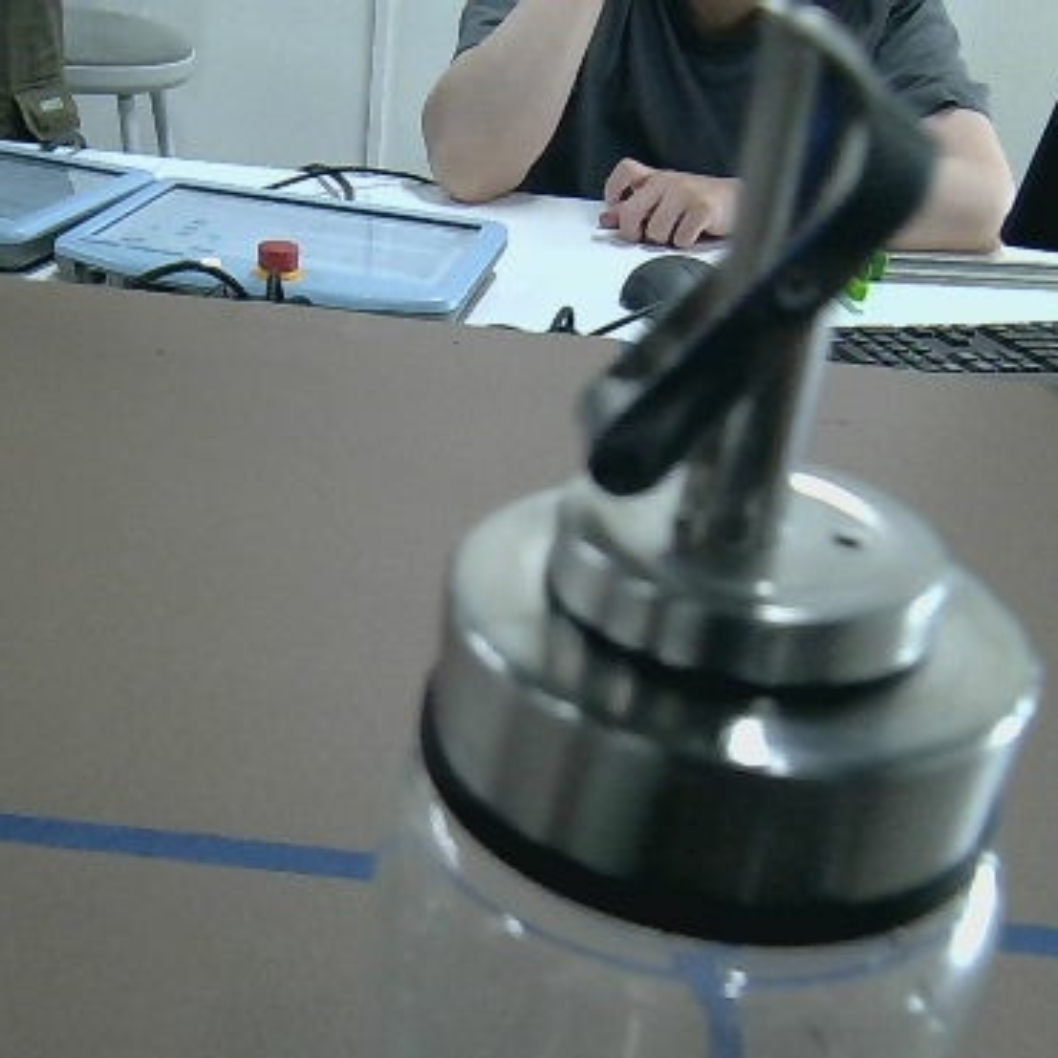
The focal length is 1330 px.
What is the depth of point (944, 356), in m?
0.923
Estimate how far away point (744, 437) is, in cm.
10.6
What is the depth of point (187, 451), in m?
0.513
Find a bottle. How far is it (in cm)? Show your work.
Position in the image: (695, 901)
Edges: (438, 662), (1011, 760)
Span in the image = sqrt((1011 - 438)**2 + (760 - 662)**2) = 581 px
True span ~ 4.8 cm
Distance = focal length * true span / span in the image = 1330 * 4.8 / 581 = 11.0 cm
